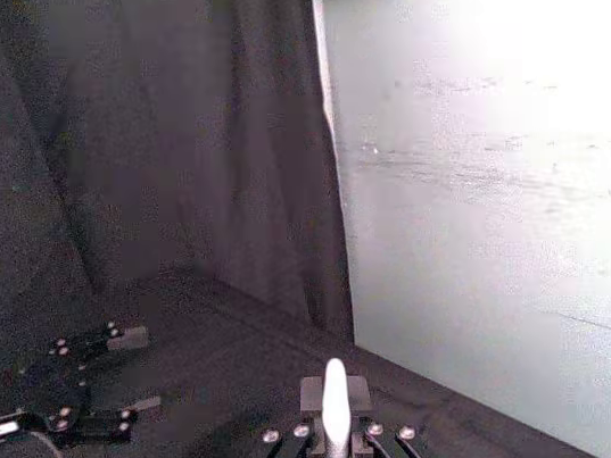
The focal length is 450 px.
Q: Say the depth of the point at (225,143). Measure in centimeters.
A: 84.9
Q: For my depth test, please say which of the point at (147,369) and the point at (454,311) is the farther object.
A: point at (454,311)
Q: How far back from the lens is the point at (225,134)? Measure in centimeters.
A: 84.3
